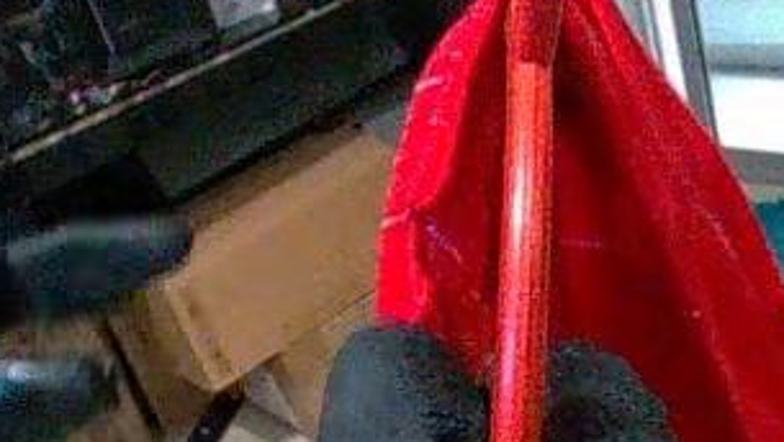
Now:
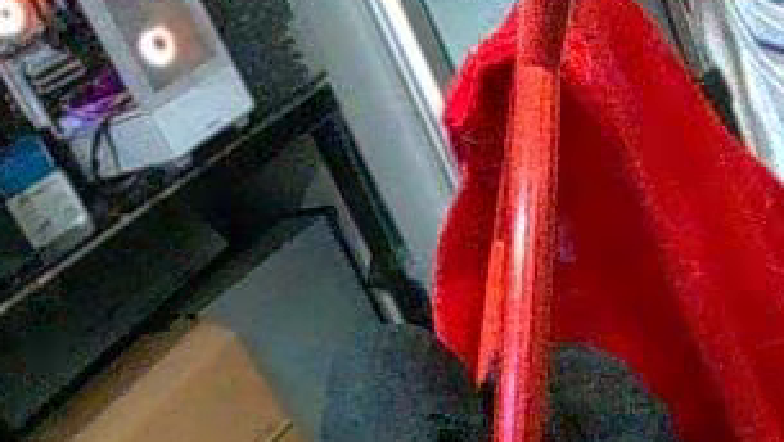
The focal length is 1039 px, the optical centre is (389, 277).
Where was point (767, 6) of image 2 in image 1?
out of view
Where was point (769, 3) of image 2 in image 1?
out of view
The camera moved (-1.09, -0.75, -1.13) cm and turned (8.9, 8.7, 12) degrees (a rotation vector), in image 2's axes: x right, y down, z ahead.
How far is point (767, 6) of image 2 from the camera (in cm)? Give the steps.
Match in image 1: out of view, so can't triangulate
Depth by eye ≈ 73.7 cm
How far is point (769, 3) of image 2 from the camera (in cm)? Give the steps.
Match in image 1: out of view, so can't triangulate
Depth by eye ≈ 73.5 cm
